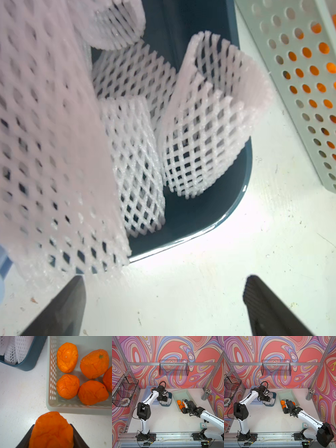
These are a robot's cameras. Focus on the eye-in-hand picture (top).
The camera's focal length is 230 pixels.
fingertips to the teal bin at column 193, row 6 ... 18.0 cm
